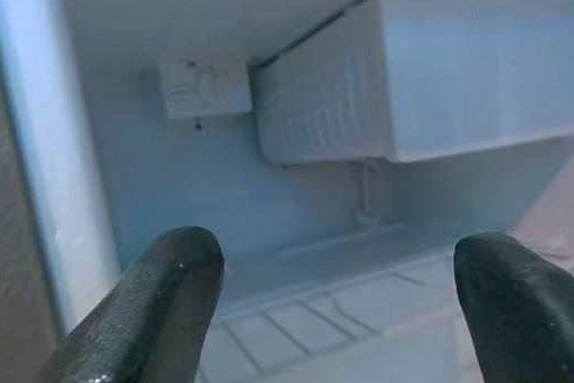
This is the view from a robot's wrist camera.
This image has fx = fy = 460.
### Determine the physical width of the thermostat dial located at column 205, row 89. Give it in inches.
roughly 1.3 in

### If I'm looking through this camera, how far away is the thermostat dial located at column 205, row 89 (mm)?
Depth: 425 mm.

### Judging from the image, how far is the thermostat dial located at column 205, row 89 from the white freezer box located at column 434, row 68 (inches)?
Around 8.8 in.

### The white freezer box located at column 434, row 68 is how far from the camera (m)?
I'd estimate 0.288 m.

